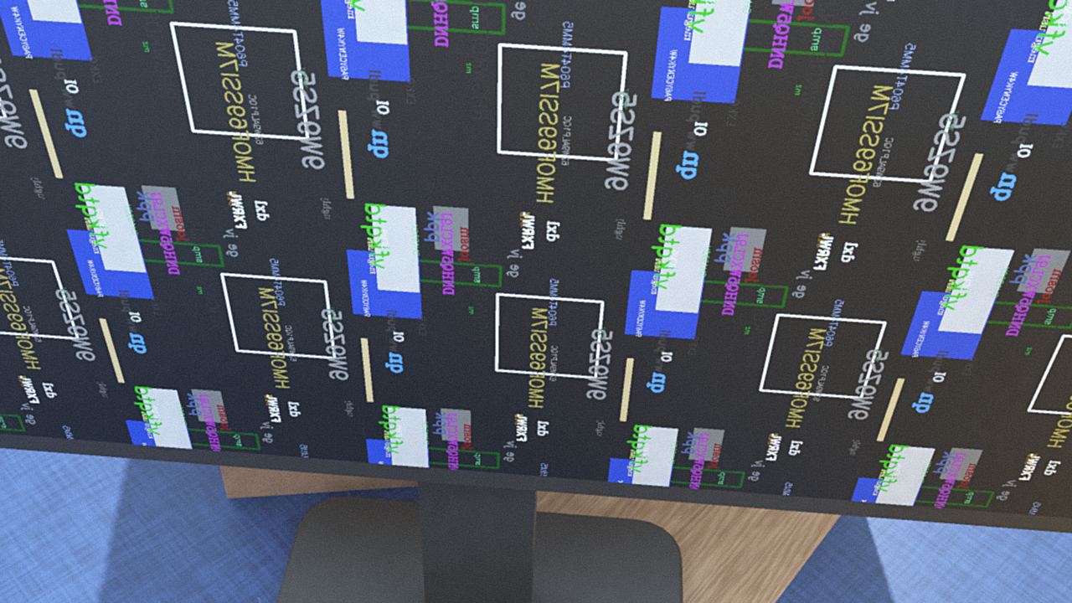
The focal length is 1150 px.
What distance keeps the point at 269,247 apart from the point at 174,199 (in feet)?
0.125

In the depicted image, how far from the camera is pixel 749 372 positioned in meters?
0.457

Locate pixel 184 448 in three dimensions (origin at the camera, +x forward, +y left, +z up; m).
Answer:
(0.516, 0.158, -0.066)

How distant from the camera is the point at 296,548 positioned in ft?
2.111

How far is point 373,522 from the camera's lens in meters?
0.658

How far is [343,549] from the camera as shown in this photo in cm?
64.3

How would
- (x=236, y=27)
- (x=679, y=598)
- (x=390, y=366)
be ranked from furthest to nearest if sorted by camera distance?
1. (x=679, y=598)
2. (x=390, y=366)
3. (x=236, y=27)

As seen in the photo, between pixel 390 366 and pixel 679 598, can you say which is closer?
pixel 390 366

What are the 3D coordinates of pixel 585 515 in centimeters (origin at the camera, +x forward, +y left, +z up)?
(66.7, -2.9, -12.4)

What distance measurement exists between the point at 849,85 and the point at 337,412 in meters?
0.252

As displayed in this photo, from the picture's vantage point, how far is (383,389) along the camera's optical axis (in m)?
0.480

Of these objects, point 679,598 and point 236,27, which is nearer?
point 236,27

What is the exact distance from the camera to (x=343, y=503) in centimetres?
66.7

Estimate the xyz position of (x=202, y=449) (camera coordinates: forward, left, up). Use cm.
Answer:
(51.5, 15.0, -6.6)

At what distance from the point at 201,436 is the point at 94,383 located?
5.1 centimetres

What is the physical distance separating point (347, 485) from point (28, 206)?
11.96 inches

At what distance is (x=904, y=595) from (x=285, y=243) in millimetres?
414

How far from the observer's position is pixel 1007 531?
2.231ft

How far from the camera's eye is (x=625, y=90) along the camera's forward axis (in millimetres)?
375

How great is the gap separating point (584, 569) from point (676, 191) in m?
0.303

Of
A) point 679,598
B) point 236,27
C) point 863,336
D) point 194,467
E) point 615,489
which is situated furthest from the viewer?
point 194,467

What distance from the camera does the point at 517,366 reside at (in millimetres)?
464
